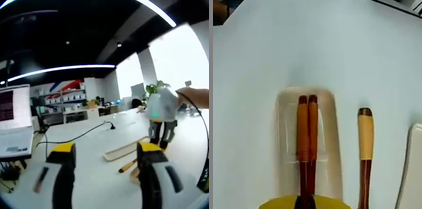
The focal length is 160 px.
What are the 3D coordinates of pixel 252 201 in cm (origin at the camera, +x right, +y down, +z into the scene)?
(-5.9, 8.7, 11.7)

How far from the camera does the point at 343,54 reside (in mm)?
199

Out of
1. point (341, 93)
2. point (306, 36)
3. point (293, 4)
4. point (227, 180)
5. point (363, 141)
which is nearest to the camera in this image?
point (227, 180)

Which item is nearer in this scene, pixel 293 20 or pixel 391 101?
pixel 391 101

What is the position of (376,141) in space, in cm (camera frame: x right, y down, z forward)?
(6.3, 3.8, 16.1)

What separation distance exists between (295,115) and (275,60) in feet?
0.24

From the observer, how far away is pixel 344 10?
245 mm

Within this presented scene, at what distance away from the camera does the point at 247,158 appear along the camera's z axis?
0.13 meters

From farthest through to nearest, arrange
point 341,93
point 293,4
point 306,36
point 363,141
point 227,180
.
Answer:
point 293,4, point 306,36, point 341,93, point 363,141, point 227,180

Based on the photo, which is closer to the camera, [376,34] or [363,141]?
[363,141]

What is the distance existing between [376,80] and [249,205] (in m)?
0.20

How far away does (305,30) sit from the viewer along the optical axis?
20.6 centimetres

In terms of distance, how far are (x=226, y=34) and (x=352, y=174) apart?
0.24 metres

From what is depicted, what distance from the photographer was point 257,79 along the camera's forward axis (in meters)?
0.17

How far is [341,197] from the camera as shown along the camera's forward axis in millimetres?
132

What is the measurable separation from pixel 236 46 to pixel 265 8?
0.09 meters

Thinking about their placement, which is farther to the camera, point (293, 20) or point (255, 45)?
point (293, 20)

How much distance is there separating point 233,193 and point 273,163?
0.05 meters

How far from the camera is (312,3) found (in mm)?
239

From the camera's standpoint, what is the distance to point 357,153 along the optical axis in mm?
152

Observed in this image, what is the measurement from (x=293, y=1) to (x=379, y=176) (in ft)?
0.95

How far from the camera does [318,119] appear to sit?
0.16 m

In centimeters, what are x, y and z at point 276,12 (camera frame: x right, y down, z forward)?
(-6.0, -14.6, 21.5)
